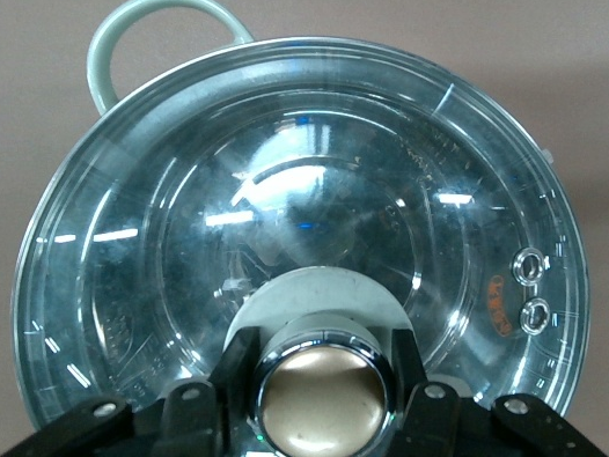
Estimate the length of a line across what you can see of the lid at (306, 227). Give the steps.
True span ≈ 23.3 cm
Edge pixels: (27, 235), (573, 221)
Span in the image = √((573 - 27)² + (235 - 221)²) = 546 px
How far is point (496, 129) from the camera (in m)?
0.20
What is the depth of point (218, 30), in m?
0.30
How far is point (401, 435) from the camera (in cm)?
9.1
